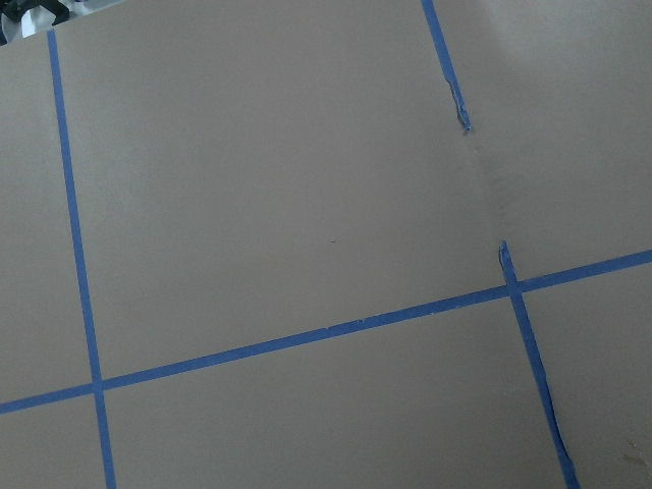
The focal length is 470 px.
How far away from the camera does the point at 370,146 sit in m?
0.45

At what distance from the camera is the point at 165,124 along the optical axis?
0.49m

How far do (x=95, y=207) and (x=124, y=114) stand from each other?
0.10m

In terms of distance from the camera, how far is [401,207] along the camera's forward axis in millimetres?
435

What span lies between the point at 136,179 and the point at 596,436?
48.2cm

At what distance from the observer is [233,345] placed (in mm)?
445

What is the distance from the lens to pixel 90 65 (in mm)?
519

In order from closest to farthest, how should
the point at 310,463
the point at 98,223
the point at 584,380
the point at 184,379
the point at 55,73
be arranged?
the point at 584,380 → the point at 310,463 → the point at 184,379 → the point at 98,223 → the point at 55,73

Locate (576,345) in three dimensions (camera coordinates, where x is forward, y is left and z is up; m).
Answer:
(0.393, -0.207, -0.082)

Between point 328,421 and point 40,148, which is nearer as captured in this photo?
point 328,421

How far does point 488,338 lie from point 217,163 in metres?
0.30

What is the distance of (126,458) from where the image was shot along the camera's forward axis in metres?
0.45

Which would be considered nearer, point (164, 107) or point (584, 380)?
point (584, 380)

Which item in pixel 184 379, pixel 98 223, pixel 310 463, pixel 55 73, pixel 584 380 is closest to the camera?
pixel 584 380

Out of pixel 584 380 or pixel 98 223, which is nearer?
pixel 584 380

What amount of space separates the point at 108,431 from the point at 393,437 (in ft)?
0.89

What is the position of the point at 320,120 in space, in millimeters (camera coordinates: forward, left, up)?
(461, 6, 123)

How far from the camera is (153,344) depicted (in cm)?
45.9

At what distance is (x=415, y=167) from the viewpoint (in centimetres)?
43.8

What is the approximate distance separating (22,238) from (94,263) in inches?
3.60

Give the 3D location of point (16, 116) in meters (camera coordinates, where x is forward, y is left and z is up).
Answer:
(0.527, 0.346, 0.146)

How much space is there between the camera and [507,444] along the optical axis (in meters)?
0.39

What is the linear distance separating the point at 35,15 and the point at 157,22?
277 millimetres
